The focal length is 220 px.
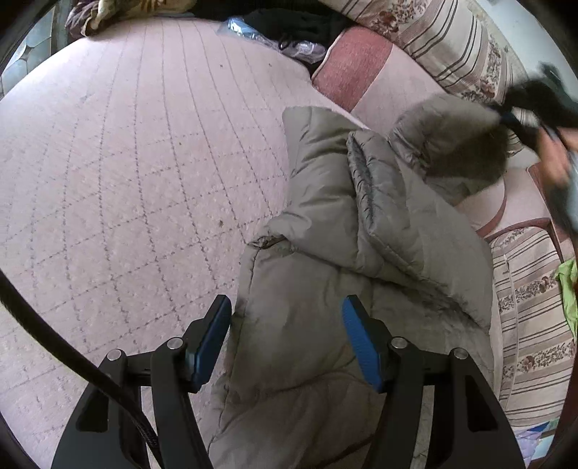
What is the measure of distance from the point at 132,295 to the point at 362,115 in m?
0.53

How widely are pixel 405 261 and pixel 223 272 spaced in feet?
0.47

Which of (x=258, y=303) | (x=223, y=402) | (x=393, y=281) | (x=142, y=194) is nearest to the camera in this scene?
(x=223, y=402)

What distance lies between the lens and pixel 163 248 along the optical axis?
0.473 feet

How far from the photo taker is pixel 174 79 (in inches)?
8.28

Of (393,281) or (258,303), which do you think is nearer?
(258,303)

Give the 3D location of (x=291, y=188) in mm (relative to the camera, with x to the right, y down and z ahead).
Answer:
(3, -44, 181)

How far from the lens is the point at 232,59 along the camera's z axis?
27.8 centimetres

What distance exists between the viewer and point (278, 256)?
0.15m

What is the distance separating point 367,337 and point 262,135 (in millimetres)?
236

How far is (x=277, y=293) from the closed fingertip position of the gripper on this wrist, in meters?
0.007

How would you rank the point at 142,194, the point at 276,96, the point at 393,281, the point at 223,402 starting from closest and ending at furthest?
the point at 223,402
the point at 142,194
the point at 393,281
the point at 276,96

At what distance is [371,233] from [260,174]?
4.89 inches

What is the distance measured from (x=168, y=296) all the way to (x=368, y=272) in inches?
5.97

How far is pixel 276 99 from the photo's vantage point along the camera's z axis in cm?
28.9

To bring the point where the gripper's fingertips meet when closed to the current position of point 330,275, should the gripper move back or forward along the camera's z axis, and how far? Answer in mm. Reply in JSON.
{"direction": "forward", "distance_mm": 27}

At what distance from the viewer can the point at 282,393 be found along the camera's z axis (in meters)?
0.11

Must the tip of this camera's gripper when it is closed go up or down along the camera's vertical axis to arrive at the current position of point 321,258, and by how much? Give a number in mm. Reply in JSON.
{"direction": "up", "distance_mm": 22}

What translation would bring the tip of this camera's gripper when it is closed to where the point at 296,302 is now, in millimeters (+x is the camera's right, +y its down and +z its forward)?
(5, 3, 4)

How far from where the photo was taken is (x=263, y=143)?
0.770ft

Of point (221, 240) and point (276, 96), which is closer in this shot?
point (221, 240)

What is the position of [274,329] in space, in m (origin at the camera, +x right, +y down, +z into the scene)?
(-0.007, 0.051, 0.121)

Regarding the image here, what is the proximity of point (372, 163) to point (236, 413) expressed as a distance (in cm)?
20.2

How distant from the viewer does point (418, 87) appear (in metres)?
0.36

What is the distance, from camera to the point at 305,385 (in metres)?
0.12

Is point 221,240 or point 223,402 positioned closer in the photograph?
point 223,402

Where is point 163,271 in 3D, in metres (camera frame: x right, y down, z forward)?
(-0.087, 0.021, 0.138)
